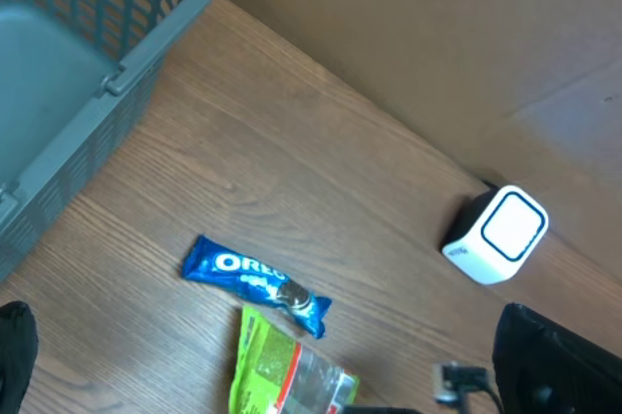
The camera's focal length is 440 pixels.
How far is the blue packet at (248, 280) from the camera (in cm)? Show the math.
Real span ≈ 17.9 cm
Edges: (189, 254), (323, 315)
Span in the image = √((323 - 189)² + (315 - 254)²) = 147 px
Distance = focal length × real span / span in the image = 440 × 17.9 / 147 = 53.6 cm
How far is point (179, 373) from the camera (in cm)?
49.9
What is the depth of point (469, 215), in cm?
64.8
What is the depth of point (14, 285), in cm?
47.7
